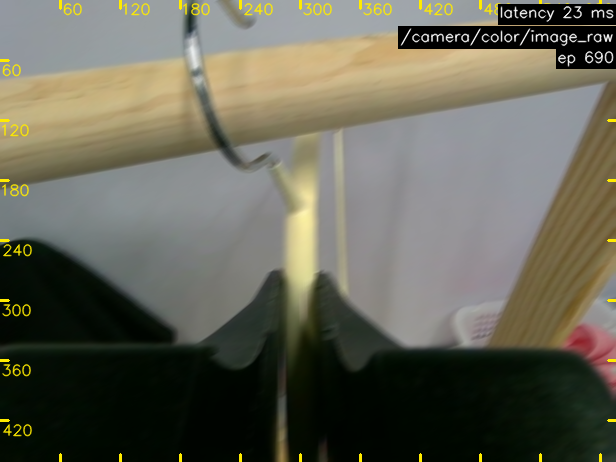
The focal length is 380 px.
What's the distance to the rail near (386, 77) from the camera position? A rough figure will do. 123 millimeters
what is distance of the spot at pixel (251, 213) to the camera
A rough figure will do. 371 millimeters
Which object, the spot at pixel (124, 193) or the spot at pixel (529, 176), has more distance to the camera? The spot at pixel (529, 176)
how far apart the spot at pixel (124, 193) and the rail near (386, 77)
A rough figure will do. 272 millimeters
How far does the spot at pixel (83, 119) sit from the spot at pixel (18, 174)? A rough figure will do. 27 millimeters
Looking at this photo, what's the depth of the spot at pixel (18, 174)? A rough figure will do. 111 millimeters
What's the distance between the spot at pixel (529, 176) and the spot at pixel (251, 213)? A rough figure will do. 341 millimeters
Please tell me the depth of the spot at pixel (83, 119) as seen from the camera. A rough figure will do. 106 millimeters
